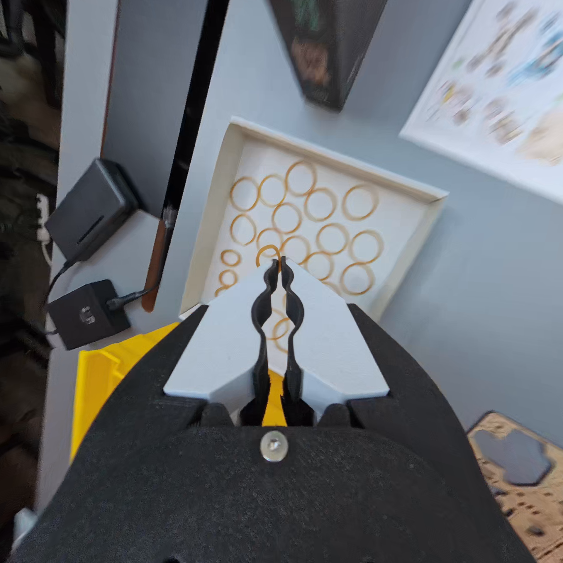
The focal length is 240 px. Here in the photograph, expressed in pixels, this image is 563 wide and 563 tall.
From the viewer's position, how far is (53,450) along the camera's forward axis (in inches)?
17.72

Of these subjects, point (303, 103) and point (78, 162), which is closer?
point (303, 103)

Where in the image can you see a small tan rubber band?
[265,250]

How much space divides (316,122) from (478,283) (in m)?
0.186

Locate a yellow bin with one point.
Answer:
(98, 379)

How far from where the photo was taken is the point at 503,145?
0.163m

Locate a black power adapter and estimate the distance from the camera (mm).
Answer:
(85, 314), 294 mm

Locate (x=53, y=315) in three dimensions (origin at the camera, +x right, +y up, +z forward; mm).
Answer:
(-302, -45, 313)

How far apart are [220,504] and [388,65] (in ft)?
0.834

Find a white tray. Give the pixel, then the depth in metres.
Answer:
(328, 170), 0.201 metres

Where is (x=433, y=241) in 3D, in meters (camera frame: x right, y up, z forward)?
(0.124, 0.033, 0.192)

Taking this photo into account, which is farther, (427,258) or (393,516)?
(427,258)

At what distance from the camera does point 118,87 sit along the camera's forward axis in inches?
9.49

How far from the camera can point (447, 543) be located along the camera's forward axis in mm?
38

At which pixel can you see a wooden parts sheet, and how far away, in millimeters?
(523, 500), 212 millimeters

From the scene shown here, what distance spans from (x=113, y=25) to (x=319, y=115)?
224 millimetres

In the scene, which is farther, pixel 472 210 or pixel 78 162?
pixel 78 162

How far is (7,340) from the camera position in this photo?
164.3cm

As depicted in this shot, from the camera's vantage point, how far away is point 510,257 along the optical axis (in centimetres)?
17.9

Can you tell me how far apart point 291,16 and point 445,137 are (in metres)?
0.132

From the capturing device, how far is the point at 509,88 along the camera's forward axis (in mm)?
152

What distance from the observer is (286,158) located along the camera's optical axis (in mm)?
209
